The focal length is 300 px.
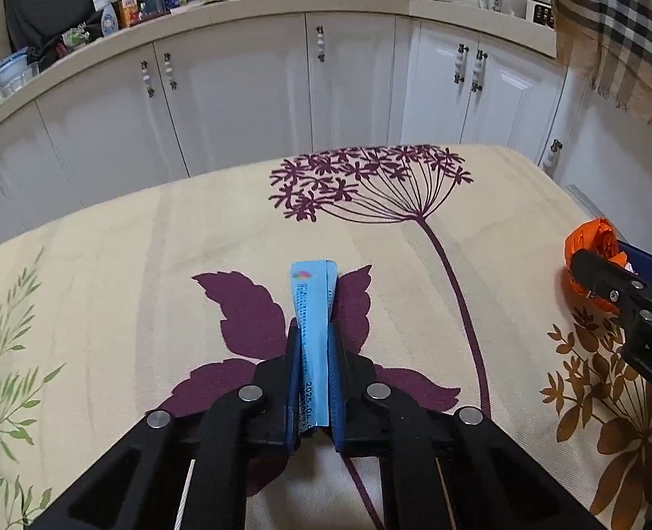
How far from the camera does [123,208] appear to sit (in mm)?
209

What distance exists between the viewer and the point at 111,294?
153 millimetres

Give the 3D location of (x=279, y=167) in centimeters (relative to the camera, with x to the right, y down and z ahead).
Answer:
(-3.7, -7.9, 23.0)

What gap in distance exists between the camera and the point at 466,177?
8.77 inches

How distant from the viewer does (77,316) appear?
14.0 centimetres

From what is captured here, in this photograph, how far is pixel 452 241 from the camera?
0.177 m

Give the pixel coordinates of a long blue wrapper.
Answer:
[312,309]

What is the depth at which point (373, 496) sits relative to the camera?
90mm

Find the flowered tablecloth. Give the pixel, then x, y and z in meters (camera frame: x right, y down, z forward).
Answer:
[115,275], at (-0.140, 0.007, 0.162)

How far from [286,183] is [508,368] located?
0.190 metres

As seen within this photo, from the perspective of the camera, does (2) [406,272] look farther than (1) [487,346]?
Yes

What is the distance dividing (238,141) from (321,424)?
965 mm

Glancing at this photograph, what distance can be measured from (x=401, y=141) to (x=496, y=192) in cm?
98.5

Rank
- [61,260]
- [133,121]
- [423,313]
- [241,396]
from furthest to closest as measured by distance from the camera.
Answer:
[133,121]
[61,260]
[423,313]
[241,396]

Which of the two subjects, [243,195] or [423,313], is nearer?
[423,313]

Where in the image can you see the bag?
[589, 246]

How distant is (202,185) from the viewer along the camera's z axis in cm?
22.1

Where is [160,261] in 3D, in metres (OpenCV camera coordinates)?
(-0.106, -0.002, 0.170)

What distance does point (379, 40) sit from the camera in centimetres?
74.8

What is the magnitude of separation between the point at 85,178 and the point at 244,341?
104.0 centimetres
